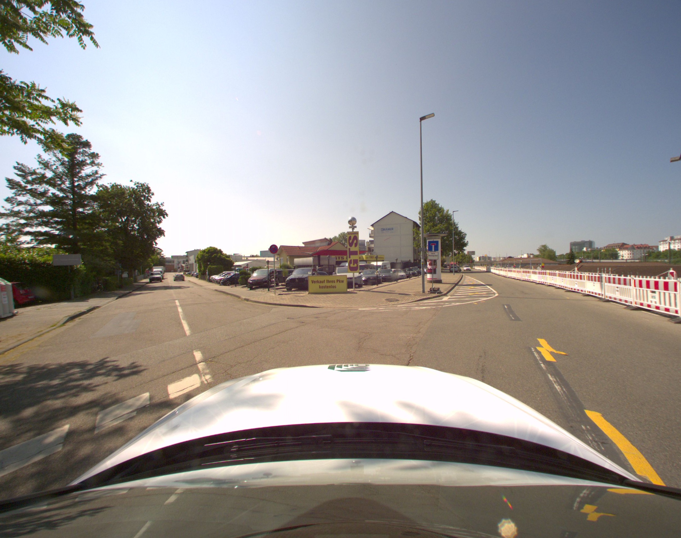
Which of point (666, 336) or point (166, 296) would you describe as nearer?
point (666, 336)

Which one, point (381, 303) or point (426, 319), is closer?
point (426, 319)

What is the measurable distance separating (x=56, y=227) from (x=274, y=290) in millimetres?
23007

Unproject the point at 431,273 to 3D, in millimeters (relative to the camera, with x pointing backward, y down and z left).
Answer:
(-22552, 517, -7661)

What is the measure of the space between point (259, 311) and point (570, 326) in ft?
31.8

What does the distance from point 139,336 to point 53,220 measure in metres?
29.9

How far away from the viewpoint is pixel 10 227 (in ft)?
75.0

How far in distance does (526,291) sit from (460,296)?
4649mm

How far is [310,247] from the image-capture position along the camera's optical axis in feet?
196

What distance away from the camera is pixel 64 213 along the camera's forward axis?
24427 mm

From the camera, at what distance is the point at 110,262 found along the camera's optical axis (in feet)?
83.1

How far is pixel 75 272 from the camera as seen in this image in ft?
55.4

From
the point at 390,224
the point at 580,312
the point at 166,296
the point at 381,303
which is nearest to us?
the point at 580,312

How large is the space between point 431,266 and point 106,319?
69.4 feet

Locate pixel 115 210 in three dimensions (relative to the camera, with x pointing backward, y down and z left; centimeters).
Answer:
(-3034, -677, 2733)

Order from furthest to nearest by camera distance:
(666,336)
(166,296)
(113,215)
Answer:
(113,215), (166,296), (666,336)

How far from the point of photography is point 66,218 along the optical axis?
23.5 m

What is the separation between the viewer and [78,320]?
923 centimetres

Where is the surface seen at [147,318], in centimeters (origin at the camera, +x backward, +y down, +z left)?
(-900, 178, 698)

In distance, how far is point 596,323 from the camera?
253 inches

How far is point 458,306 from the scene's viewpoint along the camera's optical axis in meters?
9.91

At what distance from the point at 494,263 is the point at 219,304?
5632 centimetres
